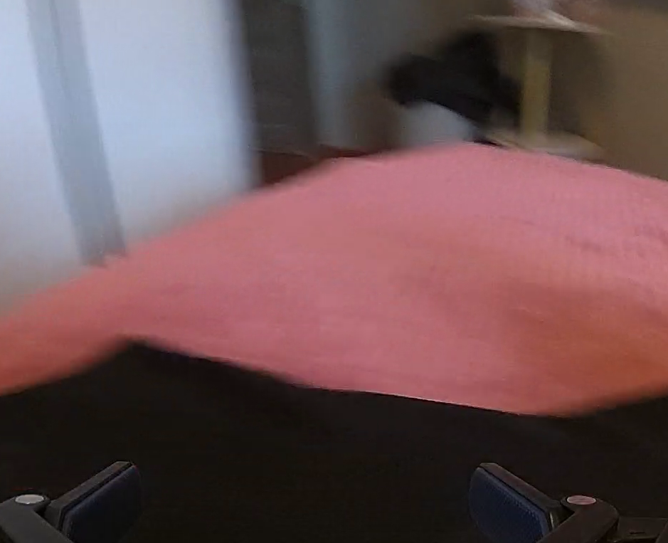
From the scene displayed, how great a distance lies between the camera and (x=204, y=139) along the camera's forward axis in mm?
1420

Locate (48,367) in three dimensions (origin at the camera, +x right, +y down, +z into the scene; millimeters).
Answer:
(-179, 56, 295)

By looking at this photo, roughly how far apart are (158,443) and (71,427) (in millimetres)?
55

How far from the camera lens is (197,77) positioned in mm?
1351

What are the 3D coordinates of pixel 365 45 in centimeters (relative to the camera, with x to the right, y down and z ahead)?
(15.7, -107.5, 235.7)

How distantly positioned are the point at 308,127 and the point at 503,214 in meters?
2.44

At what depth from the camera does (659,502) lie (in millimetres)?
173

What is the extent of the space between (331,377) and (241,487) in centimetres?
9.0

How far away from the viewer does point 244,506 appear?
194mm

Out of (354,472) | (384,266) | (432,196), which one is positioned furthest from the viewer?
(432,196)

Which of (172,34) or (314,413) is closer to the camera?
(314,413)

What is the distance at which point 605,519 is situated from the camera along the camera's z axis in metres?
0.08

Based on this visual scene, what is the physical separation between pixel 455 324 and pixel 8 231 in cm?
107.5

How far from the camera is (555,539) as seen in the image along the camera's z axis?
7.8 centimetres

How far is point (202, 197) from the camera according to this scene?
146.5 cm

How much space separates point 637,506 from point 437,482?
0.09 m

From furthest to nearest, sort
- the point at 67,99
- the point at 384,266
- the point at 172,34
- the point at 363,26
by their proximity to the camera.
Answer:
the point at 363,26, the point at 172,34, the point at 67,99, the point at 384,266

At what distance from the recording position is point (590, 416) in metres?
0.23

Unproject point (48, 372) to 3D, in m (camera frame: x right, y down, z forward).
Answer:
(-0.176, 0.059, 0.291)

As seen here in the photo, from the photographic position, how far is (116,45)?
113.5cm

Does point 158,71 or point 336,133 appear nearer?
point 158,71

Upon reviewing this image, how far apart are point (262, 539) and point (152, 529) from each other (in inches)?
1.78

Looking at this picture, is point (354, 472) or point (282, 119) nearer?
point (354, 472)
